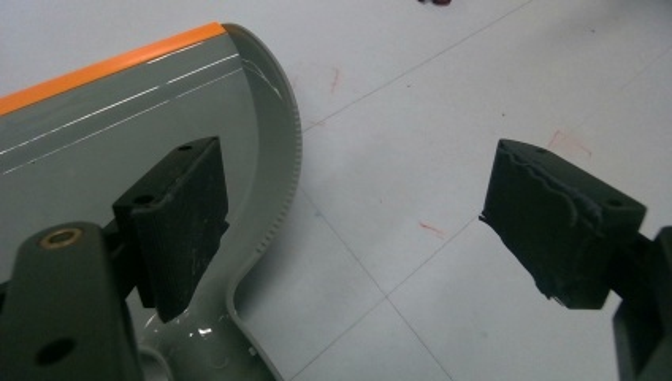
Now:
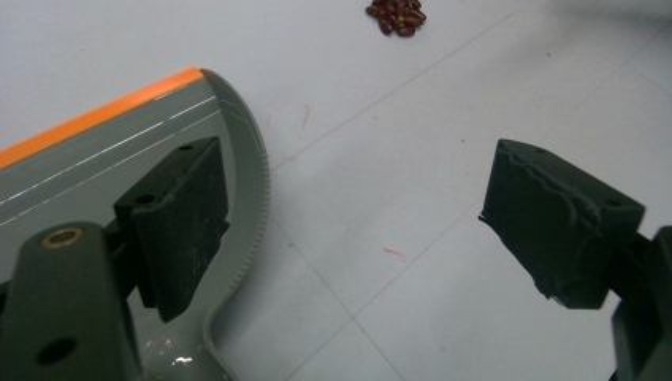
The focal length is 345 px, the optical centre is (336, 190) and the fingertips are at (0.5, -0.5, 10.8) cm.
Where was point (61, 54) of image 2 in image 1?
[68, 0]
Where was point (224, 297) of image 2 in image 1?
[244, 270]
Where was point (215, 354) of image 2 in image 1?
[240, 324]
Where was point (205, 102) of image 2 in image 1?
[226, 59]
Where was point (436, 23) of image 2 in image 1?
out of view
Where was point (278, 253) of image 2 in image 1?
[303, 222]
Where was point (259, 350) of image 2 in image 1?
[283, 327]
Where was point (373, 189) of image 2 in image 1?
[407, 160]
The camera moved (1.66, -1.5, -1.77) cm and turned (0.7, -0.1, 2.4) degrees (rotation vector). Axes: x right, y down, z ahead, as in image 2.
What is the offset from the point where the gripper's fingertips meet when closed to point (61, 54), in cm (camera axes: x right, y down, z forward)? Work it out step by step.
Same point in image 1: (68, 0)
Lens distortion: small
Corrected for the turn = (68, 0) rotated by (-0.7, 0.1, -2.4) degrees = (63, 17)
Disparity in y = 17 - 54 = -37 px
Pixels from centre = 17 - 190 = -173 px
Depth = (focal length * move down - pixels from centre * move ahead) / disparity = (345 * (-1.5) - (-173) * (-1.77)) / (-37) = (-517.5 - 306.21) / (-37) = -823.71 / (-37) = 22.3 cm
Right of the camera: about -18.0 cm
Down from the camera: about -8.9 cm
Offset = (right, down, depth) - fingertips = (-18.0, -8.9, 22.3) - (0.5, -0.5, 10.8) = (-18.5, -8.4, 11.5) cm
Between the fingers? no
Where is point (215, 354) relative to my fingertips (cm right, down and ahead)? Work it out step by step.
Same point in image 1: (240, 324)
Lens distortion: small
Corrected for the turn = (240, 324) rotated by (-0.7, 0.1, -2.4) degrees = (246, 333)
Disparity in x = 246 - 215 = 31 px
Pixels from centre = 246 - 336 = -90 px
Depth = (focal length * move right - pixels from centre * move ahead) / disparity = (345 * 1.66 - (-90) * (-1.77)) / 31 = (572.7 - 159.3) / 31 = 413.4 / 31 = 13.3 cm
Right of the camera = (x - centre x) * depth / focal length = (215 - 336) * 13.3 / 345 = -4.7 cm
Down from the camera = (y - centre y) * depth / focal length = (354 - 190) * 13.3 / 345 = 6.3 cm
Offset = (right, down, depth) - fingertips = (-4.7, 6.3, 13.3) - (0.5, -0.5, 10.8) = (-5.2, 6.8, 2.5) cm
Between the fingers? no
